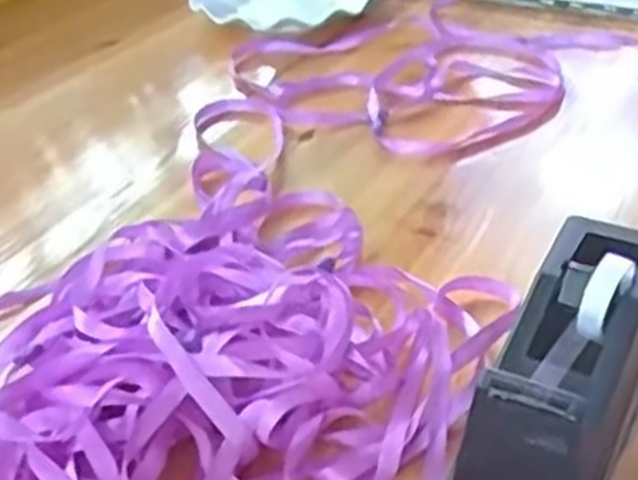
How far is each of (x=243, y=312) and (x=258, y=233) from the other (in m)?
0.129

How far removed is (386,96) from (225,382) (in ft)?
1.261

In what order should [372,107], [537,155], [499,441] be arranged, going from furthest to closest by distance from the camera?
[372,107]
[537,155]
[499,441]

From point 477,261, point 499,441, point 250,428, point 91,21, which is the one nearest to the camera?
point 499,441

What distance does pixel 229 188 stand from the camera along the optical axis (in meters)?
0.591

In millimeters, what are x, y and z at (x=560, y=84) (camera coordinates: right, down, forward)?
(199, -128, 758)

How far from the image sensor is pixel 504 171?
64.1 centimetres

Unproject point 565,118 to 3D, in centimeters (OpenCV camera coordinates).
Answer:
(19.0, -9.4, 71.0)

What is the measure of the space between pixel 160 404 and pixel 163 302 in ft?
0.231

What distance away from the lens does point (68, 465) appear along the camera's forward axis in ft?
1.307

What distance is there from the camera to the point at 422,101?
0.745 metres

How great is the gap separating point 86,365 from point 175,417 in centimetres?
5.6

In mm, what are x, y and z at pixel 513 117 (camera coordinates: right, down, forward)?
(151, -95, 716)

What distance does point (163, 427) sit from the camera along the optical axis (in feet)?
1.324

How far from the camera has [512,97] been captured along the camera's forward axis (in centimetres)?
74.9

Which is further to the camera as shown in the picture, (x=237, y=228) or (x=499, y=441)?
(x=237, y=228)

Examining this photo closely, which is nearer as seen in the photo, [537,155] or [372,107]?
[537,155]

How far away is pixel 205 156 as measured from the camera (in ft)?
2.177

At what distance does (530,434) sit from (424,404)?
0.281 feet

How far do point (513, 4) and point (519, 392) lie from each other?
64.6 cm

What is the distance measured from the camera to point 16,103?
80.9 centimetres

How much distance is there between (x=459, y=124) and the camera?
719mm

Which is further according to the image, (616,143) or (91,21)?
(91,21)
